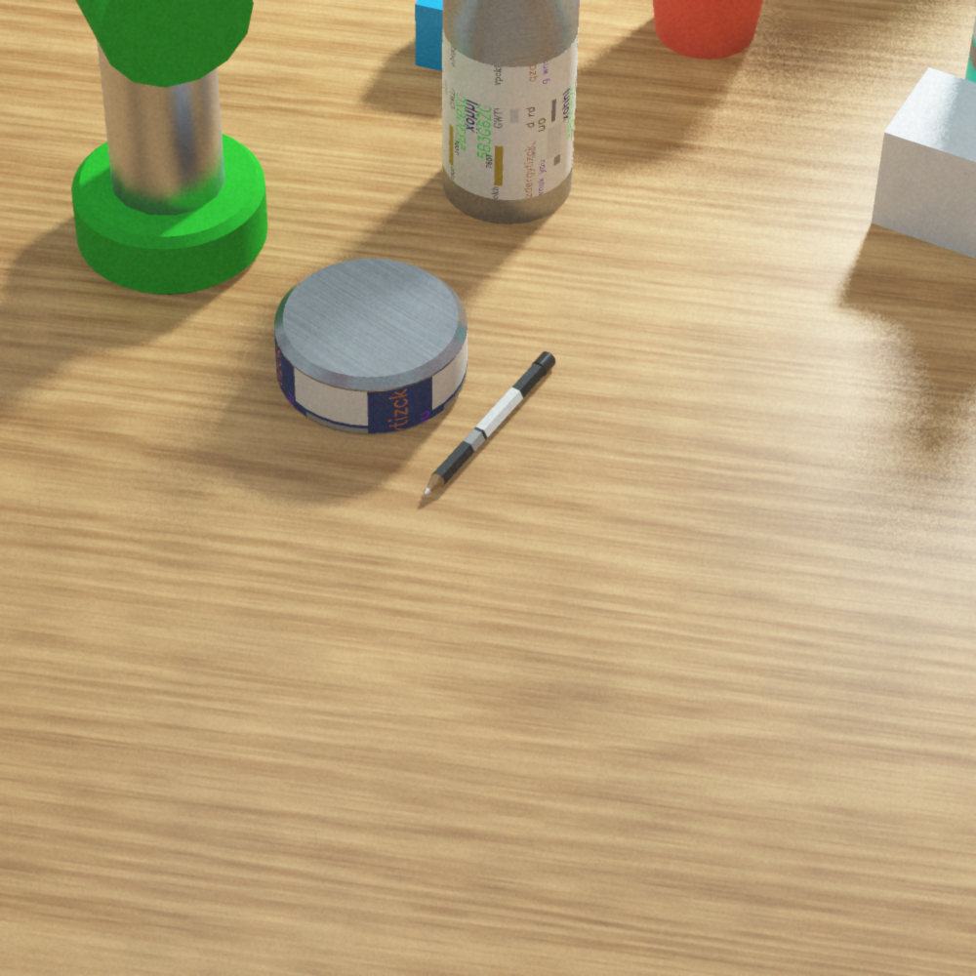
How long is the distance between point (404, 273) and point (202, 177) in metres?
0.104

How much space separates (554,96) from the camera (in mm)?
1295

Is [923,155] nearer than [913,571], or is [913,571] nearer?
[913,571]

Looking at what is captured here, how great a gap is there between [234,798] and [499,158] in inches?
14.20

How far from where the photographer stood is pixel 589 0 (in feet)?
4.805

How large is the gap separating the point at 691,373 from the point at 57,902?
386mm

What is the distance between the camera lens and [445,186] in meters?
1.351

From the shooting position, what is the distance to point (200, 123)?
126.1cm

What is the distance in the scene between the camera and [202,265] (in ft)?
4.231

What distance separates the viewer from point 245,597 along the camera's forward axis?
1.173 metres

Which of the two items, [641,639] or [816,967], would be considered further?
[641,639]

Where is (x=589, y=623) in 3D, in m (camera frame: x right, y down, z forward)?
(0.042, 0.056, 1.166)

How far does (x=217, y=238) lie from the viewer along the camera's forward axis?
1.283 metres

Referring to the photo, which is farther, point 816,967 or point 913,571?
point 913,571

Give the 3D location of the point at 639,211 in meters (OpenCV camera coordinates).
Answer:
(0.072, -0.132, 1.348)

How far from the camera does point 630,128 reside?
1.392 m

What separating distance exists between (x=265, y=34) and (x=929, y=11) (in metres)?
0.342
